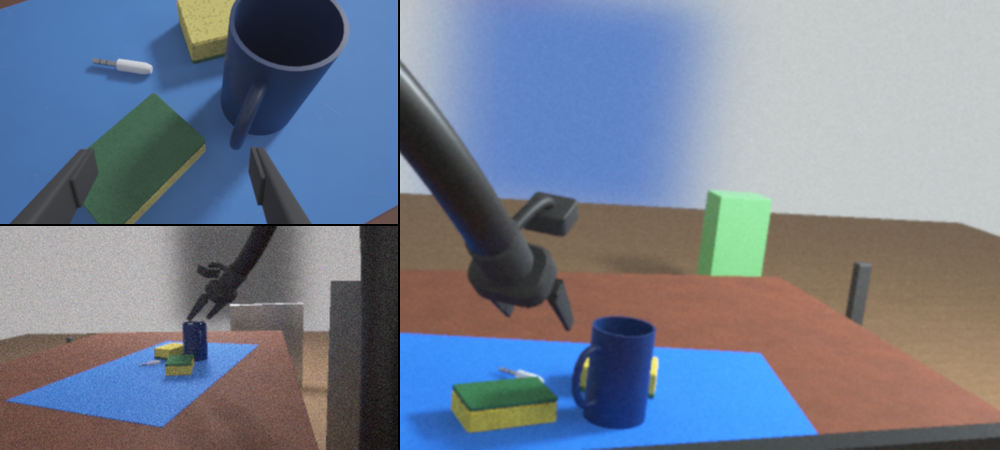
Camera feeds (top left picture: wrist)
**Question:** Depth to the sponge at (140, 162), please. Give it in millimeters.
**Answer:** Its depth is about 219 millimeters.

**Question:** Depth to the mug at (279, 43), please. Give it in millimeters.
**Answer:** Its depth is about 241 millimeters.

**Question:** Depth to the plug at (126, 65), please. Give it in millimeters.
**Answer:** Its depth is about 283 millimeters.

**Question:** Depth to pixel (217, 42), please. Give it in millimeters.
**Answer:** Its depth is about 272 millimeters.

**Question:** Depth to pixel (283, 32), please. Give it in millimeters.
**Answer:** Its depth is about 228 millimeters.

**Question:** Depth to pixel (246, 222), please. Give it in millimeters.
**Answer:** Its depth is about 228 millimeters.

